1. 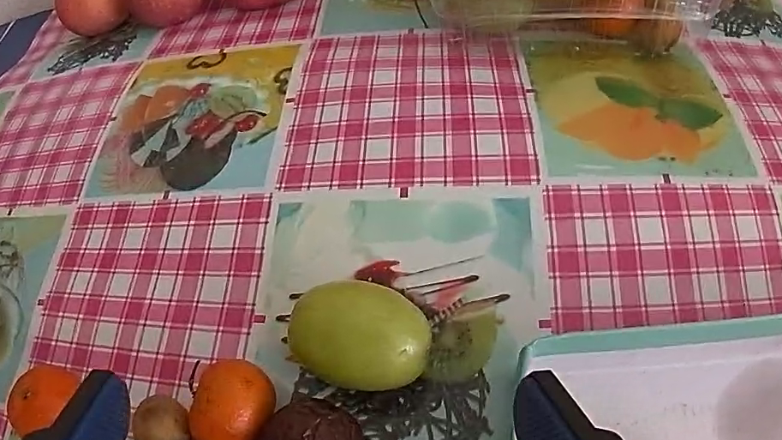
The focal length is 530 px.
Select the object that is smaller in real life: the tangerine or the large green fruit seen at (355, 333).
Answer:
the tangerine
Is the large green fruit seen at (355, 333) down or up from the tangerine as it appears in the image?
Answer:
up
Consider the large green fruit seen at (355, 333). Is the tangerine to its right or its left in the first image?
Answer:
left
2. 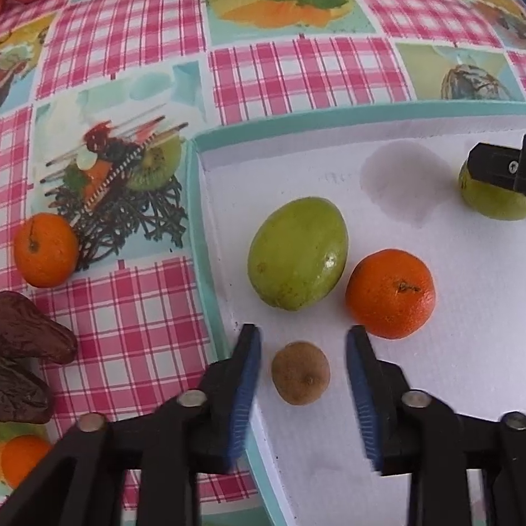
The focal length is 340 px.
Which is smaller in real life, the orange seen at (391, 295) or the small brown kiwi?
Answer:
the small brown kiwi
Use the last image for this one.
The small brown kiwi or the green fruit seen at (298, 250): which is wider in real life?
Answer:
the green fruit
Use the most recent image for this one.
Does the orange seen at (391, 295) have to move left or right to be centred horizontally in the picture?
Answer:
left
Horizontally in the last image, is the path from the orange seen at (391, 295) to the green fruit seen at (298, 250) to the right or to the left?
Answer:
left
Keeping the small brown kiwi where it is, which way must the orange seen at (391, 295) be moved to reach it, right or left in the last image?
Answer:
left
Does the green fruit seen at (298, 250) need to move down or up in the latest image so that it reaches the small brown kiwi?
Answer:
down
